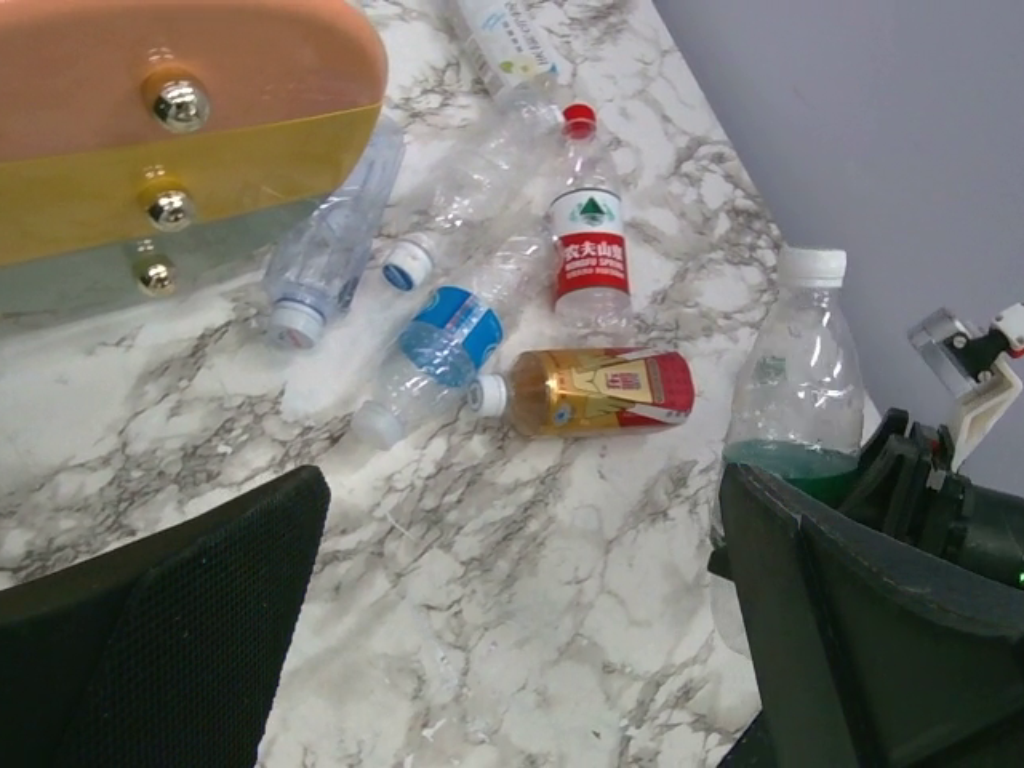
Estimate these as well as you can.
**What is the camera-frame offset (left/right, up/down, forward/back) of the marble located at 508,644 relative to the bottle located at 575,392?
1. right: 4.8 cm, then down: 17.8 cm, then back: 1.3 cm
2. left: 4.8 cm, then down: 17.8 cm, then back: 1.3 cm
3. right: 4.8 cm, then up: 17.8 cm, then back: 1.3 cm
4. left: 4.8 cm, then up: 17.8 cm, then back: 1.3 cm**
2. left: 4.8 cm, then down: 17.8 cm, then back: 1.3 cm

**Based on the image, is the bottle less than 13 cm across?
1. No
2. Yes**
2. Yes

